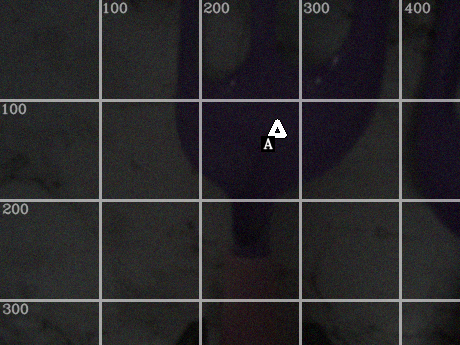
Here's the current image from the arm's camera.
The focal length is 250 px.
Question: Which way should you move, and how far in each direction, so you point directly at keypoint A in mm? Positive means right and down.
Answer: [9, -68]

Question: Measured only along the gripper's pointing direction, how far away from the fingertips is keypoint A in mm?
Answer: 25

